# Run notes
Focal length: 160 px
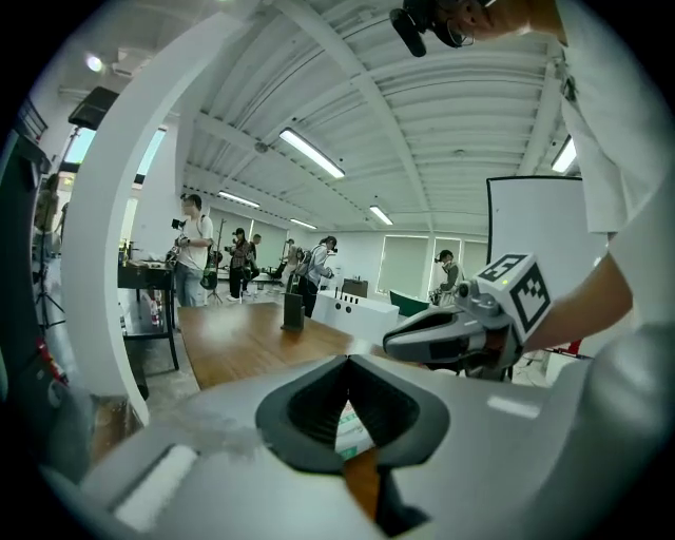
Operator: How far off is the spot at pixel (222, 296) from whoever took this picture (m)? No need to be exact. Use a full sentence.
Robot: The spot at pixel (222, 296) sits 3.2 m from the camera.
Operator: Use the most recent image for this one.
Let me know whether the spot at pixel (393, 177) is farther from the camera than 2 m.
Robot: Yes
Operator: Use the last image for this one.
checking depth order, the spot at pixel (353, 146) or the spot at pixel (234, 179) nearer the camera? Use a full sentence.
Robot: In the depth comparison of the spot at pixel (353, 146) and the spot at pixel (234, 179), the closer one is the spot at pixel (353, 146).
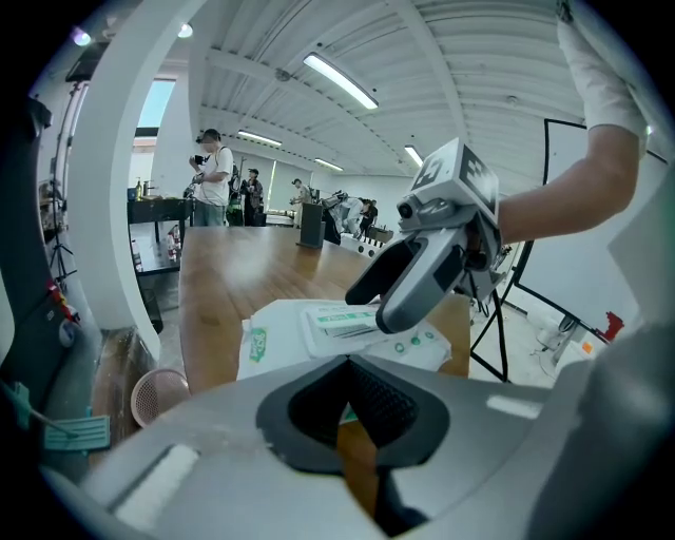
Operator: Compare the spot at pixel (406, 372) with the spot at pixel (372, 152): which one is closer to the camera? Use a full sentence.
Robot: Of the spot at pixel (406, 372) and the spot at pixel (372, 152), the camera is closer to the spot at pixel (406, 372).
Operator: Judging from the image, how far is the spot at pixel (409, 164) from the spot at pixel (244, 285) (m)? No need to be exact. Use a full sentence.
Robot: Measured in 3D, the distance from the spot at pixel (409, 164) to the spot at pixel (244, 285) is 5.0 m.
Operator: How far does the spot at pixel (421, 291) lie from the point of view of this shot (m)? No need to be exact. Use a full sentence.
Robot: The spot at pixel (421, 291) has a depth from the camera of 0.1 m.
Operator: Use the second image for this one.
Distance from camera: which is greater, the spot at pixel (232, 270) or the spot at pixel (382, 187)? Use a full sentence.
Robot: In terms of distance to the camera, between the spot at pixel (232, 270) and the spot at pixel (382, 187) the larger belongs to the spot at pixel (382, 187).
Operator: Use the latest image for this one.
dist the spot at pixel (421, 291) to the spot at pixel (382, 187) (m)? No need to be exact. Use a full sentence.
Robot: The spot at pixel (382, 187) lies at a distance from the spot at pixel (421, 291) of about 5.3 m.
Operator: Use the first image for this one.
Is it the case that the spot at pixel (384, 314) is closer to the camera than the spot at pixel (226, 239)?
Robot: Yes
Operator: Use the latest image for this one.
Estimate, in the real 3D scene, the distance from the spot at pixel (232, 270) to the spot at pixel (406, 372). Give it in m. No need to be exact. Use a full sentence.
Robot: The distance of the spot at pixel (232, 270) from the spot at pixel (406, 372) is about 0.3 m.
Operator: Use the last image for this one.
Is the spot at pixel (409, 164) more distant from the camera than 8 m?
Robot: No
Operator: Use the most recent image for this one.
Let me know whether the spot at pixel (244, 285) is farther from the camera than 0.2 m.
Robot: Yes
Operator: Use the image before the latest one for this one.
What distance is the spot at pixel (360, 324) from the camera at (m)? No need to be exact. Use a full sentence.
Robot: The picture puts the spot at pixel (360, 324) at a depth of 2.2 m.
